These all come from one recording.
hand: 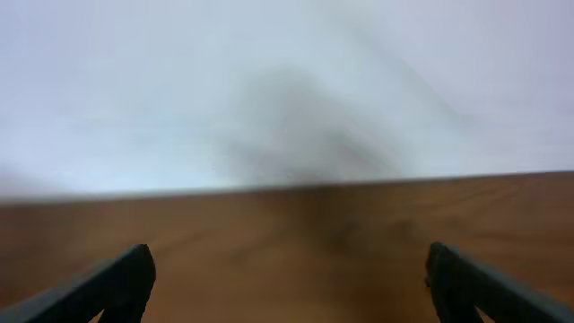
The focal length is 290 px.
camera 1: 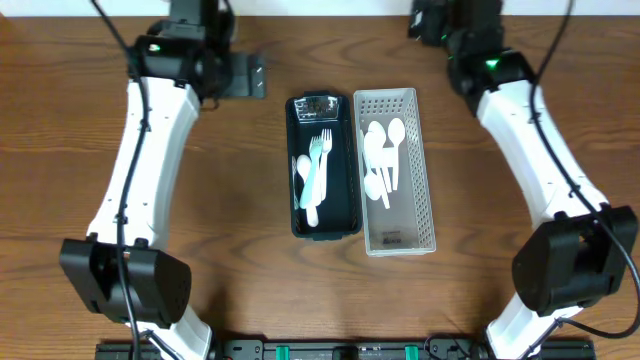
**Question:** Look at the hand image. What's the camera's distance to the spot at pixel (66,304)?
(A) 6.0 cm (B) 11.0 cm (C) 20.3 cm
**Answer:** A

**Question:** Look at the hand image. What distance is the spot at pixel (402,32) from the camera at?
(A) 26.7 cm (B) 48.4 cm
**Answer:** A

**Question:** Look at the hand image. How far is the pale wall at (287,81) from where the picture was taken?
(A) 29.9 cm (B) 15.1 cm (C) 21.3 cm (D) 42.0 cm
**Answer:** A

